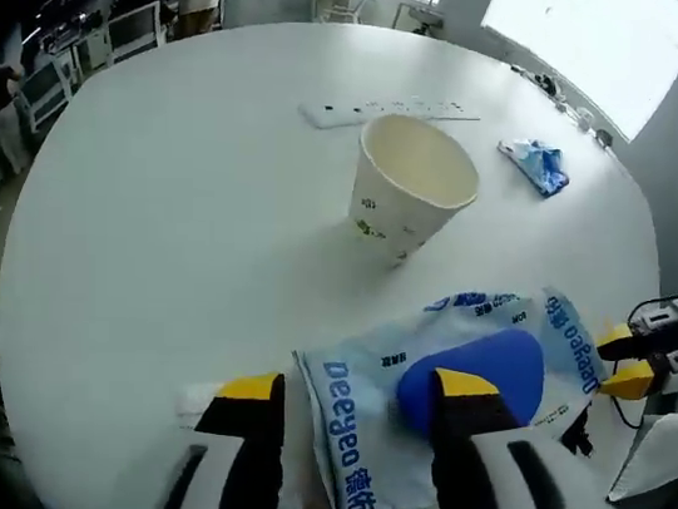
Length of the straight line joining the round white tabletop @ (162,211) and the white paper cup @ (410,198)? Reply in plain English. About 0.185 metres.
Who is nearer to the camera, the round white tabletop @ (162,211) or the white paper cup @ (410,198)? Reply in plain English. The white paper cup, it seems.
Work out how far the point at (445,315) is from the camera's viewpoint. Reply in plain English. The point at (445,315) sits about 0.162 metres away.
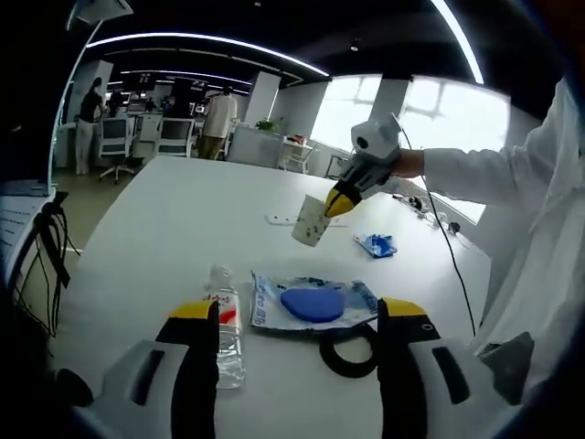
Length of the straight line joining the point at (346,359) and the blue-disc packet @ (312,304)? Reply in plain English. About 0.107 metres.
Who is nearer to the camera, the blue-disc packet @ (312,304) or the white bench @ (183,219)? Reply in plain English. The blue-disc packet, it seems.
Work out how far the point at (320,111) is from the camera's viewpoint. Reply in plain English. The point at (320,111) sits about 4.277 metres away.
